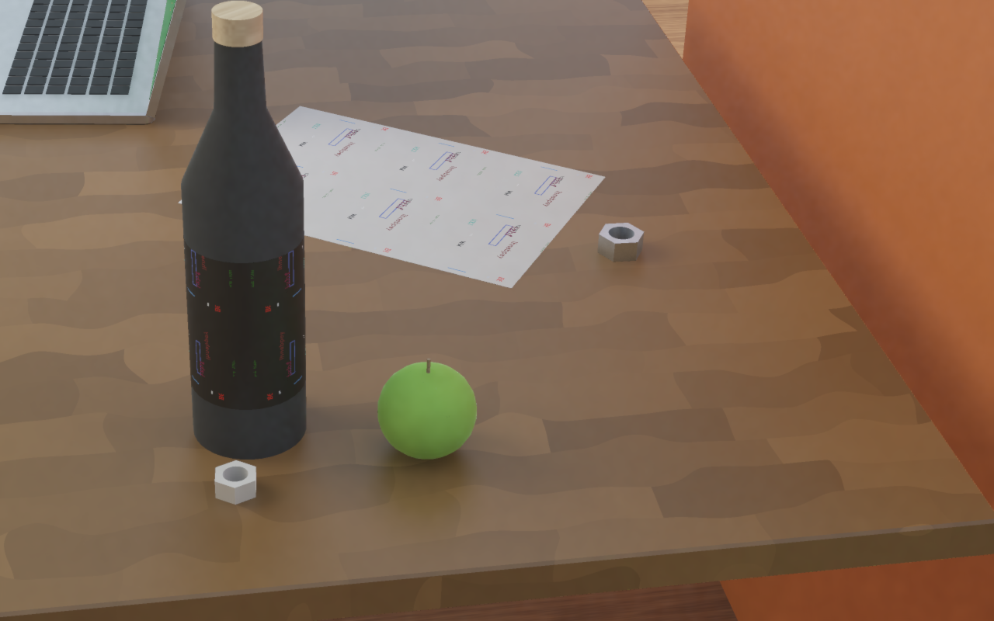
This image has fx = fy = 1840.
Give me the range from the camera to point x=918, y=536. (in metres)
Somewhere near 1.18 m.
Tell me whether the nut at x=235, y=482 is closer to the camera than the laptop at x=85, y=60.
yep
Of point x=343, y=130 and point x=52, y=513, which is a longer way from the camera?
That's point x=343, y=130.
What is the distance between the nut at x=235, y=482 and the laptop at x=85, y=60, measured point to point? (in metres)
Best guess: 0.68 m.
